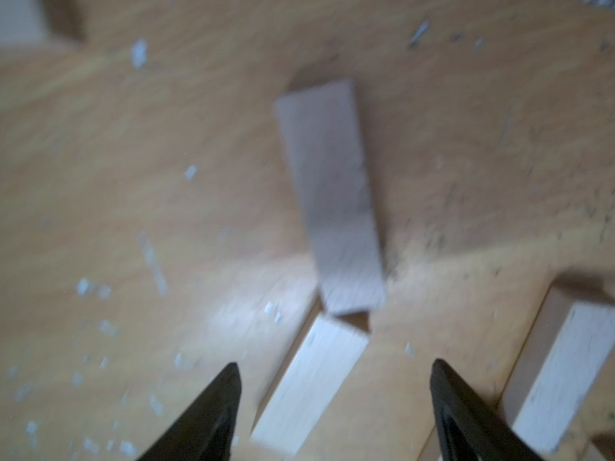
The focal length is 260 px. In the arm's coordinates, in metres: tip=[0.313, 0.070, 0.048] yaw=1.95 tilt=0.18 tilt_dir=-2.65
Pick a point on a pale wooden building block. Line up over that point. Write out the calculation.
Pale wooden building block: pixel (329, 344)
Spot straight below the gripper: (332, 325)
Gap right in the image ≈ -0.002 m
Gap up in the image ≈ -0.010 m
Image right, in the arm's axes = (cos(yaw), sin(yaw)) = (cos(1.95), sin(1.95)) = (-0.370, 0.929)
Image up, in the arm's axes = (-sin(yaw), cos(yaw)) = (-0.929, -0.370)
Move = gap right * image right + gap up * image up = -0.002 * (-0.370, 0.929) + (-0.010) * (-0.929, -0.370) = (0.010, 0.002) m
Goal = tip + move = (0.313, 0.070) + (0.010, 0.002) = (0.323, 0.072) m
Distance to move = sqrt(0.010^2 + 0.002^2) = 0.010 m
Already lined up (within 0.02 m)? 0.010 < 0.02, so yes
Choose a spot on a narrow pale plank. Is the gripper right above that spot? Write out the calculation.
Narrow pale plank: pixel (326, 149)
Spot straight below the gripper: (332, 325)
Gap right in the image ≈ -0.004 m
Gap up in the image ≈ 0.075 m
Image right, in the arm's axes = (cos(yaw), sin(yaw)) = (cos(1.95), sin(1.95)) = (-0.370, 0.929)
Image up, in the arm's axes = (-sin(yaw), cos(yaw)) = (-0.929, -0.370)
Move = gap right * image right + gap up * image up = -0.004 * (-0.370, 0.929) + 0.075 * (-0.929, -0.370) = (-0.068, -0.031) m
Goal = tip + move = (0.313, 0.070) + (-0.068, -0.031) = (0.245, 0.039) m
Distance to move = sqrt((-0.068)^2 + (-0.031)^2) = 0.075 m
Lined up (within 0.02 m)? 0.075 >= 0.02, so no
